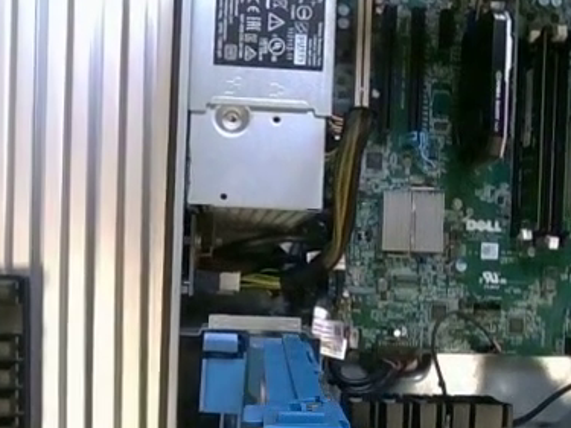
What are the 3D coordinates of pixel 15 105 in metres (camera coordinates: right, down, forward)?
(-0.198, -0.079, 0.441)

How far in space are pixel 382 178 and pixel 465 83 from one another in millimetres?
83

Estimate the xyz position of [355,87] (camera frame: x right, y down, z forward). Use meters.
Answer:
(0.048, -0.086, 0.428)

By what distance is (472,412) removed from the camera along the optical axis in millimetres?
357

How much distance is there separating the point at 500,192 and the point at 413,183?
0.213ft

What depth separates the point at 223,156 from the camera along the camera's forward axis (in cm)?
28.0

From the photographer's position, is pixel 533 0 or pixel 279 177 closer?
pixel 279 177

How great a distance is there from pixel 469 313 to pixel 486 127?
0.14m

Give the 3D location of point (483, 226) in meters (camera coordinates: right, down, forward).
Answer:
(0.144, 0.010, 0.445)

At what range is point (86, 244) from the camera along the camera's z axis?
0.44 meters

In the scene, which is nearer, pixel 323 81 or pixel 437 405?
pixel 323 81

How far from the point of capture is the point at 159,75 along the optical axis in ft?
1.49

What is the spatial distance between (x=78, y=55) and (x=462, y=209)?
30.3 centimetres

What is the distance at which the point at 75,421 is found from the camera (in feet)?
1.39

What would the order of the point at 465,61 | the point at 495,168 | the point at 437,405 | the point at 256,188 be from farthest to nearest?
the point at 495,168
the point at 465,61
the point at 437,405
the point at 256,188

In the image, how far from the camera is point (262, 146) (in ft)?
0.93

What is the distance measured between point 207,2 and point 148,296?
0.753 ft

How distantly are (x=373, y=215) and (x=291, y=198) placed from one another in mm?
167

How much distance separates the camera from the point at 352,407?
0.35m

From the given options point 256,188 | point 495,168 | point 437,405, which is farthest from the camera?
point 495,168

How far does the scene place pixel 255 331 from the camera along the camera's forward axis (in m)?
0.29

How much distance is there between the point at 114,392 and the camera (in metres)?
0.43

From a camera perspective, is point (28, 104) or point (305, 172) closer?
point (305, 172)
